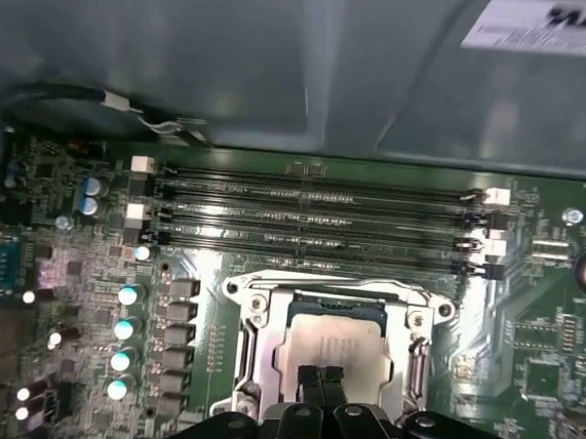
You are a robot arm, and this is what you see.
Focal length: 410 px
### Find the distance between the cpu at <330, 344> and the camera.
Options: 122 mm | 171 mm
171 mm

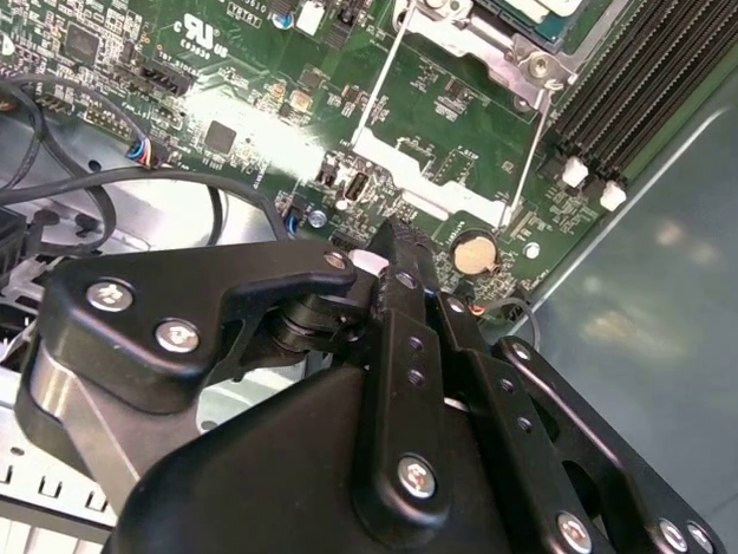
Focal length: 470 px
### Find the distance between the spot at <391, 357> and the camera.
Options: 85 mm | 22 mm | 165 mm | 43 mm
85 mm

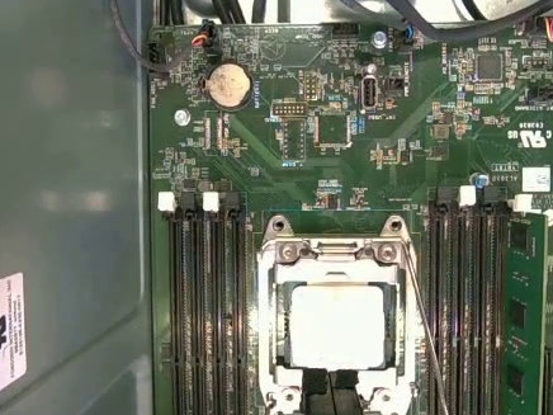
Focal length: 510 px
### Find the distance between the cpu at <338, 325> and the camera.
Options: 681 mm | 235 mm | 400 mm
235 mm

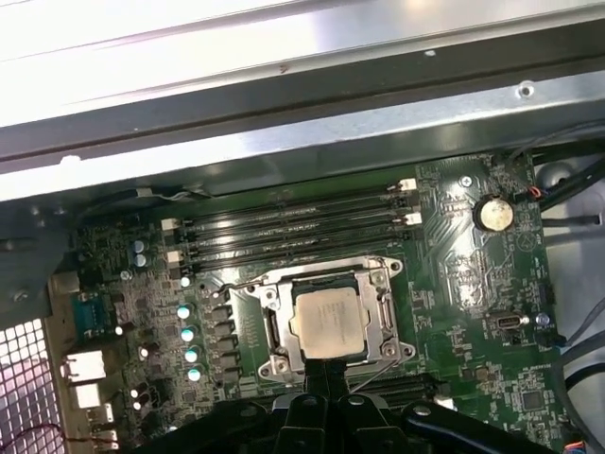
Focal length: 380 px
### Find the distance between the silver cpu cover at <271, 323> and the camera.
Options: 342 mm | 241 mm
241 mm

